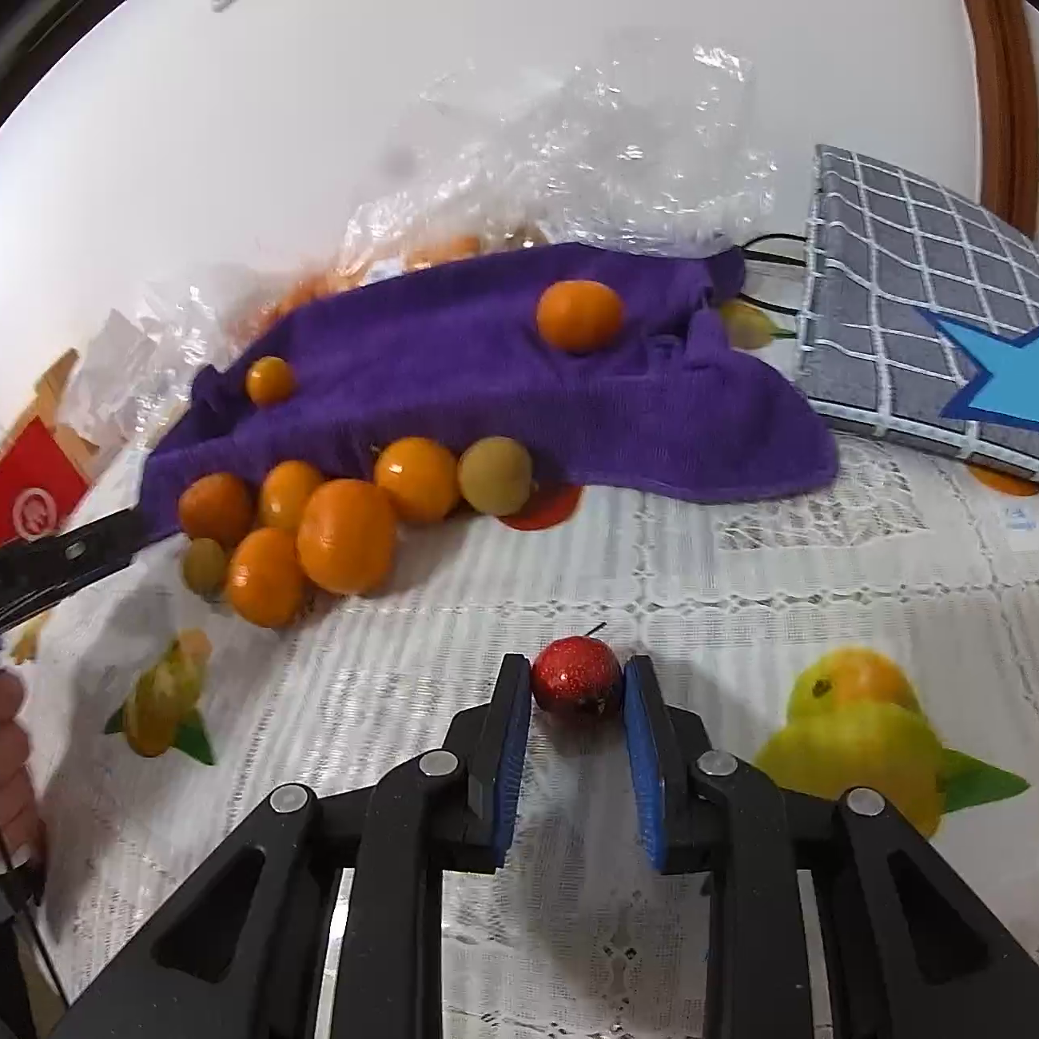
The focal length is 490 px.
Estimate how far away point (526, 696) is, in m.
0.103
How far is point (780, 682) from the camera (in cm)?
12.1
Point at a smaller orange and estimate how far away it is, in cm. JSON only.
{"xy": [265, 575], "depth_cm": 15.0}
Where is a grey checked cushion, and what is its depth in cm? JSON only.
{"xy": [895, 243], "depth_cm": 22.6}
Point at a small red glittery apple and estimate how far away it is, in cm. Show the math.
Location: (575, 676)
Edges: (568, 637), (584, 722)
Size in the image = √((584 − 568)² + (722 − 637)²) = 86 px
True size ≈ 2.1 cm
Distance = focal length × true size / size in the image = 490 × 2.1 / 86 = 12.0 cm
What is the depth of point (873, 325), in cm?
20.4
